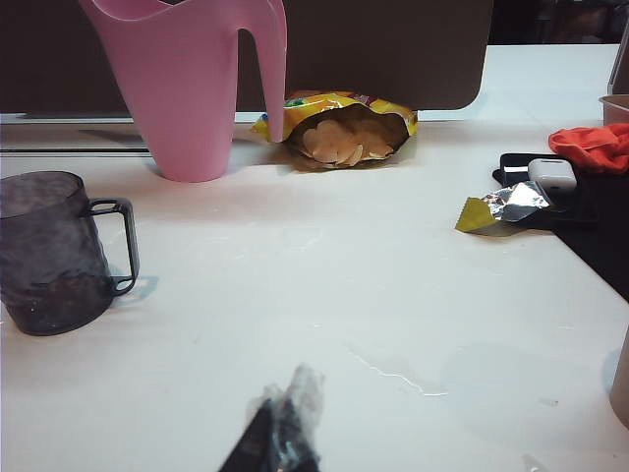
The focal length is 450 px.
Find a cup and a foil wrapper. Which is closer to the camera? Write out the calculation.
Cup: at (49, 251), depth ≈ 29.6 cm
Foil wrapper: at (496, 208), depth ≈ 41.5 cm
Compare the depths: 29.6 < 41.5
Closer to the camera: cup
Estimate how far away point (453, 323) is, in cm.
32.6
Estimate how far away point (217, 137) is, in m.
0.53
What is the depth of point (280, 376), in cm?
28.7
